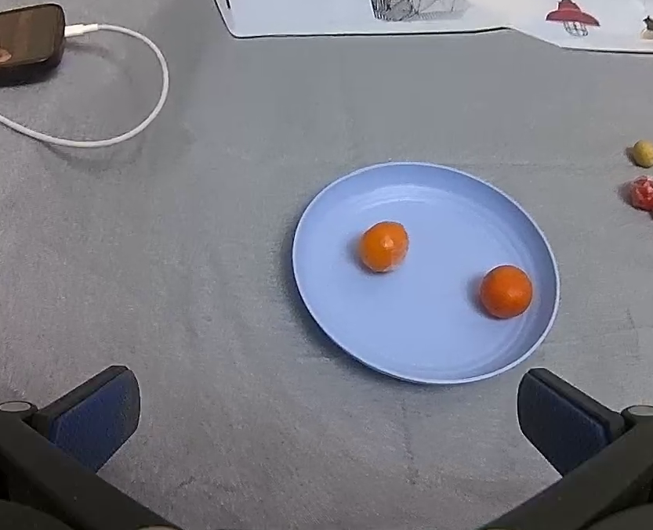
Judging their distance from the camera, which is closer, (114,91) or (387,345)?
(114,91)

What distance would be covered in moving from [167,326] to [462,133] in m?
0.342

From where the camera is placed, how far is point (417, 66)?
23.40 inches

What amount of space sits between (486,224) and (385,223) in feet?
0.304

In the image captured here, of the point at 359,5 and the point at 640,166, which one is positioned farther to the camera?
the point at 359,5

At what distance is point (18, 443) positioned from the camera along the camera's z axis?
0.265 feet

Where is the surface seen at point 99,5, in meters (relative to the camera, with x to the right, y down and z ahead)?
(-0.170, -0.190, 0.379)

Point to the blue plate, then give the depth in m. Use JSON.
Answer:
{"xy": [351, 326], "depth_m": 0.403}

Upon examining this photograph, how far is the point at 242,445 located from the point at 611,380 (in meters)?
0.264

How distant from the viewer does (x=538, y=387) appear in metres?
0.127

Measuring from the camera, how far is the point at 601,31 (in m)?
0.668

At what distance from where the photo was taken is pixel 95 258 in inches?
12.43

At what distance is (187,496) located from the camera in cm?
32.1

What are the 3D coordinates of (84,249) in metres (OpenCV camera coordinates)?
(-0.137, -0.008, 0.310)

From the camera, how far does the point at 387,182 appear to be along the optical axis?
1.548ft

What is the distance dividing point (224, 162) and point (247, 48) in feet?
0.632

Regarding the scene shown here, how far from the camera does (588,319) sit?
0.419 metres
